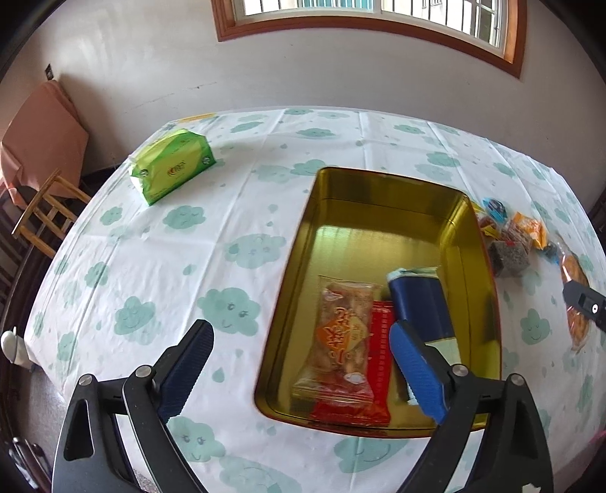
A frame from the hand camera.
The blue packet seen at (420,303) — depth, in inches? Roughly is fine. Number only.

7

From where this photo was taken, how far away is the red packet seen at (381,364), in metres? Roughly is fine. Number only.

0.15

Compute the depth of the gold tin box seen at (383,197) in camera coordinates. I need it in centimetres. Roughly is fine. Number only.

25

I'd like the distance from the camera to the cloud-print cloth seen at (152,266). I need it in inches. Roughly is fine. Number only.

9

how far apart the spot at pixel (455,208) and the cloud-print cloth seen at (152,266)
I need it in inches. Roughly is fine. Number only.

14

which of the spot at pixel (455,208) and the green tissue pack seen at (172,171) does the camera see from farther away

green tissue pack seen at (172,171)

